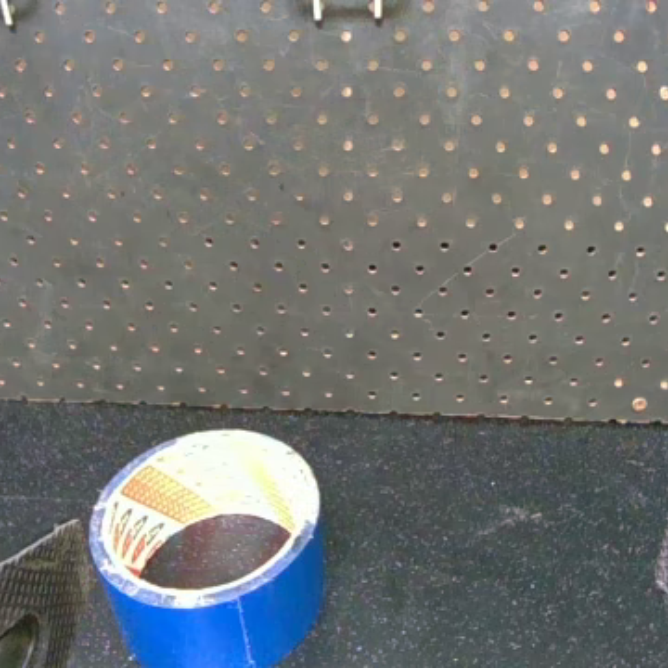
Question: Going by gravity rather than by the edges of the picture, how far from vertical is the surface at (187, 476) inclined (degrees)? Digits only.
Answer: 11

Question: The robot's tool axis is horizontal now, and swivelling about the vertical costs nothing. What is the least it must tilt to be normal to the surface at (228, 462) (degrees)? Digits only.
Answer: 10

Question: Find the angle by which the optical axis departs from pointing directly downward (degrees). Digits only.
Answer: 60

